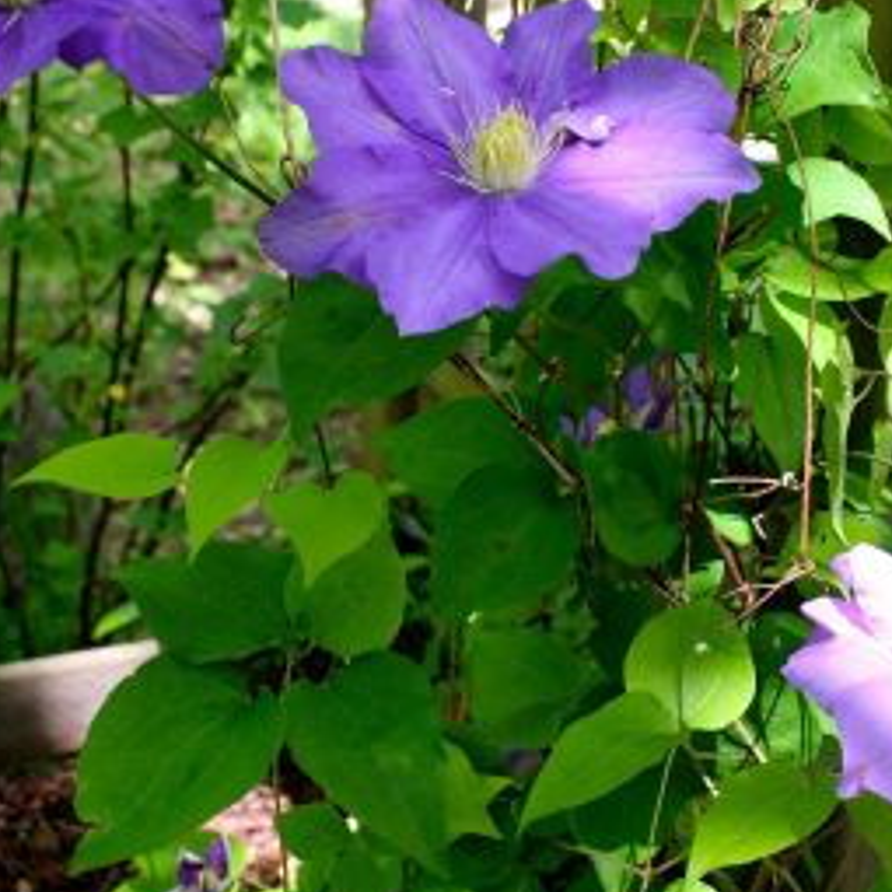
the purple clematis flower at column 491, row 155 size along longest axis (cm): 14.0
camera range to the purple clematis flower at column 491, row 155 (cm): 85.2
